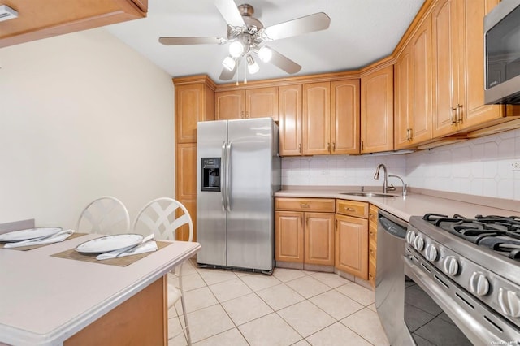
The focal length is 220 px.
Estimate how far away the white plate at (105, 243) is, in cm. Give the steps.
Endpoints: (76, 251), (142, 236)
Actual span: about 30.4 cm
Span in the image = sqrt((142 - 76)^2 + (251 - 236)^2) = 68 px
Depth = focal length * actual span / span in the image = 220 * 30.4 / 68 = 98.4 cm
